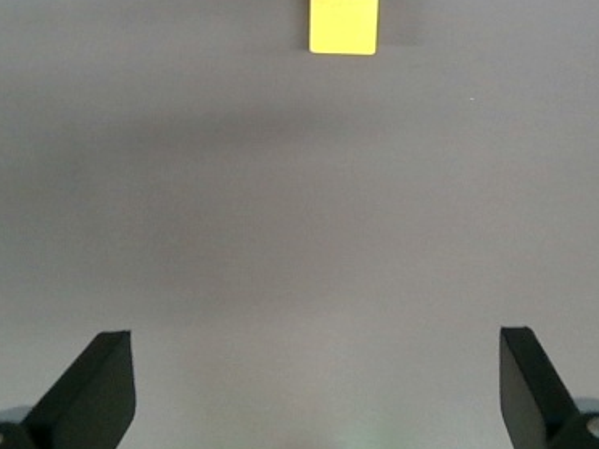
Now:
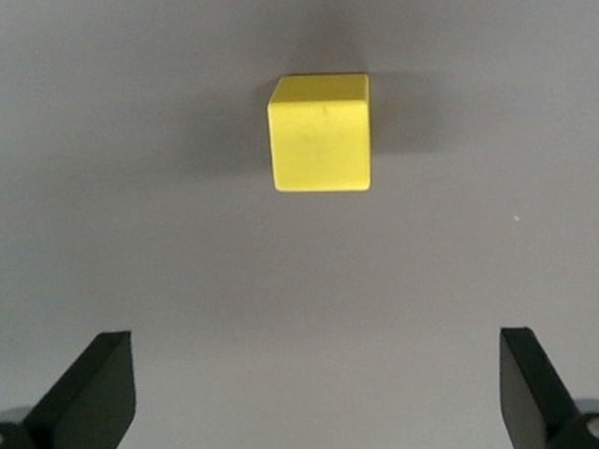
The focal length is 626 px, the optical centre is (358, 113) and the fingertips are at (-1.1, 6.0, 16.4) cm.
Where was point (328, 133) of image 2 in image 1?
[350, 9]
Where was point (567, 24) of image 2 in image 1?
out of view
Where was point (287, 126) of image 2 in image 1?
[322, 3]
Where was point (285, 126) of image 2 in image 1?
[321, 3]
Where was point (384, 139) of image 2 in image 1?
[384, 28]
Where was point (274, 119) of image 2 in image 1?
out of view
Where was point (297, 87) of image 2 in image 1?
out of view
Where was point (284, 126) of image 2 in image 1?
[320, 3]
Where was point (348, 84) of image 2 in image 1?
out of view
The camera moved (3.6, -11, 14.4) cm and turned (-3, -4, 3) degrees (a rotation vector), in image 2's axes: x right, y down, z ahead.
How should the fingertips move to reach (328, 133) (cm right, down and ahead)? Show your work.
Match in image 1: (350, 9)
Lens distortion: small
Without the rotation = (350, 9) rotated by (3, 4, -3) degrees = (388, -26)
Shift in y = -26 - 133 = -159 px
Pixels from centre = -26 - 113 = -139 px
Depth = (focal length × move down - pixels from centre × move ahead) / shift = (626 × (-11) - (-139) × 14.4) / (-159) = (-6886 - (-2001.6)) / (-159) = -4884.4 / (-159) = 30.7 cm
Right of the camera = (x - centre x) × depth / focal length = (328 - 358) × 30.7 / 626 = -1.5 cm
Down from the camera = (y - centre y) × depth / focal length = (133 - 113) × 30.7 / 626 = 1.0 cm
Offset = (right, down, depth) - fingertips = (-1.5, 1.0, 30.7) - (-1.1, 6.0, 16.4) = (-0.4, -5.0, 14.3) cm
If I closed now, would that point be between the fingertips? no
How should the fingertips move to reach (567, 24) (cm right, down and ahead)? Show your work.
Match in image 1: out of view, so can't triangulate
Estimated depth ≈ 33.6 cm
Right of the camera = (x - centre x) × depth / focal length = (567 - 358) × 33.6 / 626 = 11.2 cm
Down from the camera = (y - centre y) × depth / focal length = (24 - 113) × 33.6 / 626 = -4.8 cm
Offset = (right, down, depth) - fingertips = (11.2, -4.8, 33.6) - (-1.1, 6.0, 16.4) = (12.3, -10.8, 17.2) cm
If I closed now, would that point be between the fingertips? no
